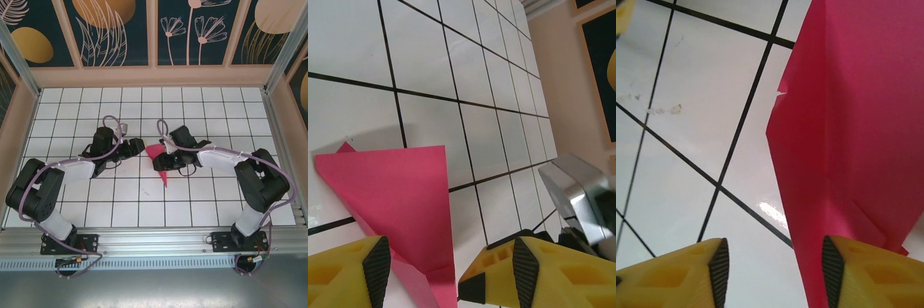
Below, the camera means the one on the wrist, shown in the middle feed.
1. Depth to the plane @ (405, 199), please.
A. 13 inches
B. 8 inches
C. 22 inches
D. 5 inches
B
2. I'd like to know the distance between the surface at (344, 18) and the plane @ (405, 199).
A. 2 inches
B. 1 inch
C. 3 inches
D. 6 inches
D
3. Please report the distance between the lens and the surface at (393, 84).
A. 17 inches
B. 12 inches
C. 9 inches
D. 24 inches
C
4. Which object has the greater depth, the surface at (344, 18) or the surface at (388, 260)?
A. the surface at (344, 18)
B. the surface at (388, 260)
A
